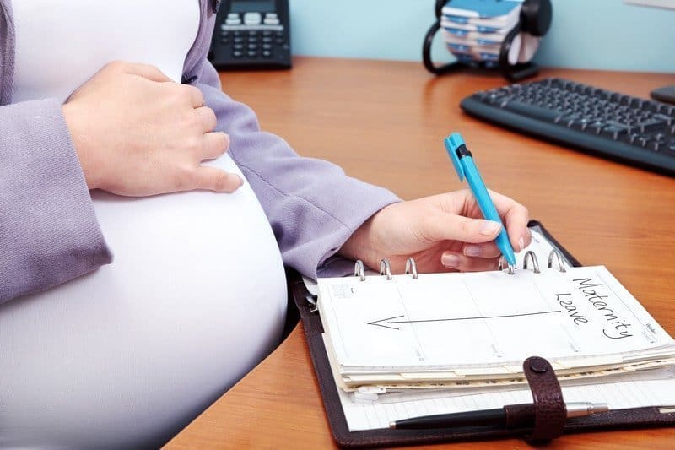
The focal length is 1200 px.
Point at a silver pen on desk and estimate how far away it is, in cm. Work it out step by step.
Pixel: (494, 417)
Endpoints: (389, 425), (607, 407)
Size in the image = sqrt((607 - 389)^2 + (425 - 407)^2) = 219 px
Physical size: about 12.4 cm
Distance from the camera = focal length * physical size / size in the image = 1200 * 12.4 / 219 = 67.9 cm
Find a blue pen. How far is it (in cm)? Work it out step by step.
Pixel: (477, 192)
Endpoints: (450, 134), (515, 268)
Size in the image = sqrt((515 - 450)^2 + (268 - 134)^2) = 149 px
Physical size: about 10.4 cm
Distance from the camera = focal length * physical size / size in the image = 1200 * 10.4 / 149 = 83.8 cm
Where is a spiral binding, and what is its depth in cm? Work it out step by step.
Pixel: (414, 273)
Endpoints: (353, 270), (563, 260)
Size in the image = sqrt((563 - 353)^2 + (270 - 260)^2) = 210 px
Physical size: about 14.1 cm
Distance from the camera = focal length * physical size / size in the image = 1200 * 14.1 / 210 = 80.6 cm
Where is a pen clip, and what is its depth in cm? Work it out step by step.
Pixel: (452, 152)
Endpoints: (452, 133), (460, 181)
Size in the image = sqrt((460 - 452)^2 + (181 - 133)^2) = 49 px
Physical size: about 3.5 cm
Distance from the camera = focal length * physical size / size in the image = 1200 * 3.5 / 49 = 85.7 cm
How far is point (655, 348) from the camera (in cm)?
72.8
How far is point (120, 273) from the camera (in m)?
0.751
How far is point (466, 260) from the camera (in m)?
0.838
